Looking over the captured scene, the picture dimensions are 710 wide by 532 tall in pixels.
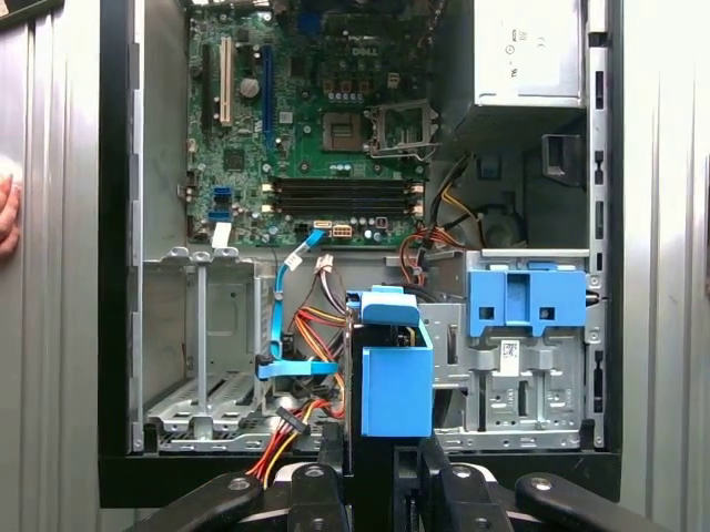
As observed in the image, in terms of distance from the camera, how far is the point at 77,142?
46.2cm

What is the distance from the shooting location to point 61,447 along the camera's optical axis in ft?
1.52

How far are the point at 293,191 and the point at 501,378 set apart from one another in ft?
0.87

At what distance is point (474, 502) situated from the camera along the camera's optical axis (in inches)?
3.77

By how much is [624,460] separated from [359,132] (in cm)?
46.0

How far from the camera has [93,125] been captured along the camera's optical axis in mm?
462

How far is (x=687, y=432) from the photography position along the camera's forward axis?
482 millimetres

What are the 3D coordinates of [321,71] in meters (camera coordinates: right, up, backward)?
(-0.035, 0.207, -0.450)

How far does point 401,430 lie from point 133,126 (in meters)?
0.28

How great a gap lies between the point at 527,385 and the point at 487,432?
1.74 inches

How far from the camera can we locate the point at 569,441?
305 mm

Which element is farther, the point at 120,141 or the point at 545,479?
the point at 120,141

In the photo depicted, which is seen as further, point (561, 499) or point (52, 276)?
point (52, 276)

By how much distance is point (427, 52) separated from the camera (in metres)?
0.45

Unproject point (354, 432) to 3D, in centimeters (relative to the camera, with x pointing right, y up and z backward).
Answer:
(0.0, -4.7, -12.8)

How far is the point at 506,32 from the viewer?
313 millimetres

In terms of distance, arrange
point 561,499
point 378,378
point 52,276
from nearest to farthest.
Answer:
point 561,499
point 378,378
point 52,276
